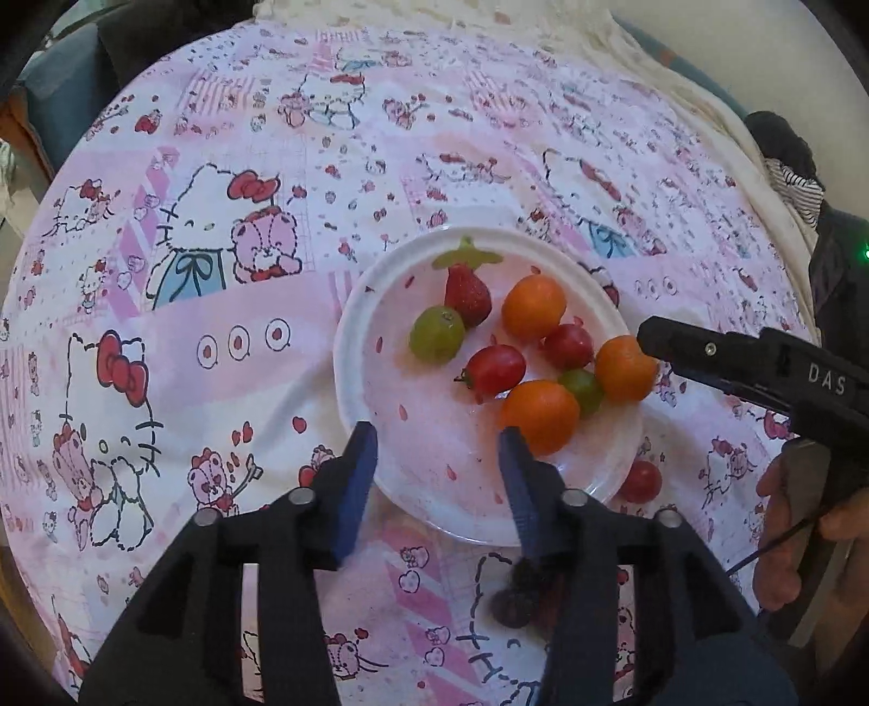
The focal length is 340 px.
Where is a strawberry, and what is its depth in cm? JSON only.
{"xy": [466, 295], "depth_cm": 19.4}
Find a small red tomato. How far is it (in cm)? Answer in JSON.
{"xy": [568, 346], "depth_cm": 20.0}
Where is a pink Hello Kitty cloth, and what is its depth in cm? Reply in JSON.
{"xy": [197, 249], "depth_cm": 16.2}
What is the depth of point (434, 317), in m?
0.179
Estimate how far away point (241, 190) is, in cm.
19.3
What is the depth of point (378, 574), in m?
0.139
